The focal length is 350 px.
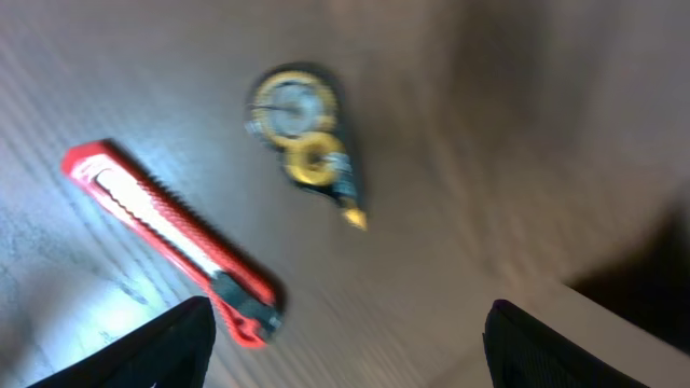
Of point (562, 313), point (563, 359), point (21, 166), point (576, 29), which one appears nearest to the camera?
point (563, 359)

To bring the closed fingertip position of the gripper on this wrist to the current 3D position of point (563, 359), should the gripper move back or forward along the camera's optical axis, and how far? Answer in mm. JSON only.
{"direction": "back", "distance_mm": 31}

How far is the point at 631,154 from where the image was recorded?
0.773 feet

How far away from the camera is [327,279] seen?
21.9 cm

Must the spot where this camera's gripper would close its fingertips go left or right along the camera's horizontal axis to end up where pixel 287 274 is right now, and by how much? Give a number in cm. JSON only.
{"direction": "left", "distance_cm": 3.6}

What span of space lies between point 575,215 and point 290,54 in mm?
213

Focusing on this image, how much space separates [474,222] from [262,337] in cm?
15.1

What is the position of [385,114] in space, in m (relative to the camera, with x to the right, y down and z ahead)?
(0.022, -0.047, 0.204)

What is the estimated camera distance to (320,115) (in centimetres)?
18.7

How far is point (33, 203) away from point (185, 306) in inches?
6.40

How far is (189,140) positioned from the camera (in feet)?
0.625

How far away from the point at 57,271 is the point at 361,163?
0.182 m

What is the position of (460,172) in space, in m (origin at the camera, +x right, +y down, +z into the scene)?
(0.071, -0.014, 0.219)

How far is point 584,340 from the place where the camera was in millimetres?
208

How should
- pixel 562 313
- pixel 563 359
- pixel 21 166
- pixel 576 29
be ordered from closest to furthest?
pixel 563 359, pixel 21 166, pixel 576 29, pixel 562 313

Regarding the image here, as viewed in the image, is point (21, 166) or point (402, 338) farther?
point (402, 338)

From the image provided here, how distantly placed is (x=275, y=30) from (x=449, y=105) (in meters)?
0.107

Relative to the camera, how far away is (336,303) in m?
0.224

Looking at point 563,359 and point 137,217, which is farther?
point 137,217

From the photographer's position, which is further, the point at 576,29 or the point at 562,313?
the point at 562,313

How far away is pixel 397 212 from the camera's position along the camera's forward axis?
0.218 m

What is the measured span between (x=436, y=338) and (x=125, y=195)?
0.695 ft

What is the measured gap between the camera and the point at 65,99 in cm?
17.8

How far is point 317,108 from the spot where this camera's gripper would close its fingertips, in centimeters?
12.1

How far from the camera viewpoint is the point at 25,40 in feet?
0.558

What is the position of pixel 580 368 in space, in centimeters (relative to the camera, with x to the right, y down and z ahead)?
(4.1, 3.0, 6.1)

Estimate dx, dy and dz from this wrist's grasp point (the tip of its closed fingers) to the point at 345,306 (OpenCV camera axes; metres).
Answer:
(-0.001, 0.038, 0.130)
